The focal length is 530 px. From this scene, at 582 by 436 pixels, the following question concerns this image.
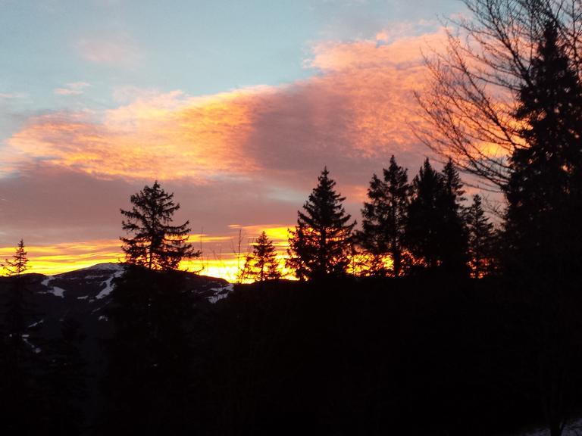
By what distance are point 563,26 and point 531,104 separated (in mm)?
871

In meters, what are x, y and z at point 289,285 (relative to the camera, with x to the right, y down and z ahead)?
(-0.03, 2.02, 15.83)

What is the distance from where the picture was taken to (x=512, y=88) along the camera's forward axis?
5.18m

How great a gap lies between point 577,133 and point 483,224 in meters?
1.43

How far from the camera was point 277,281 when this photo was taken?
13347 millimetres

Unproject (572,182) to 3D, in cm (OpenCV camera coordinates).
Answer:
(232, -29, 444)

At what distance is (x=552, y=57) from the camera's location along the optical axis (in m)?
4.93

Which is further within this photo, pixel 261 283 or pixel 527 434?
pixel 527 434

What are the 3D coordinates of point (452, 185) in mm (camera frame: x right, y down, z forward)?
(9943, -2029, 33142)

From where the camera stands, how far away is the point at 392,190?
3419 centimetres

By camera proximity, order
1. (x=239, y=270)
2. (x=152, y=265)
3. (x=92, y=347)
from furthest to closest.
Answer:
(x=92, y=347), (x=152, y=265), (x=239, y=270)

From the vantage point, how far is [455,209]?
96.4 feet

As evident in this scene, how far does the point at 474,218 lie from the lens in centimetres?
794

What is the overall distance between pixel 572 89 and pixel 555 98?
15 centimetres

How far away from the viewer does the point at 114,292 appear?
24134mm

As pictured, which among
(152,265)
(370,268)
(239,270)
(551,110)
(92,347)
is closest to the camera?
(551,110)

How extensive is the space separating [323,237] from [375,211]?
494cm

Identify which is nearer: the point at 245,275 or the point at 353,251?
the point at 245,275

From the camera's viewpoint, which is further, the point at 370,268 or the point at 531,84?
the point at 370,268

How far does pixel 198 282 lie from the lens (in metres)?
53.5

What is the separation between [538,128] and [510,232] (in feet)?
3.54

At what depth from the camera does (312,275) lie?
2727 cm

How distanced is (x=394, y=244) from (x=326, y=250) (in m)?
4.88
